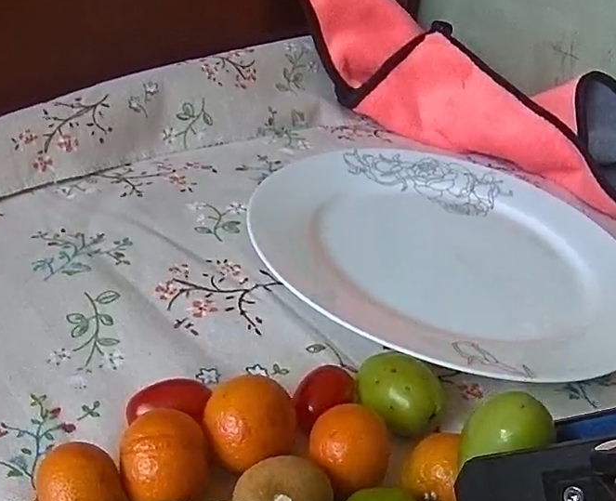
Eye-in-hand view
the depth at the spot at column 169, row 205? 36 centimetres
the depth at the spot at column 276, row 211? 34 centimetres
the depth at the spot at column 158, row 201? 36 centimetres
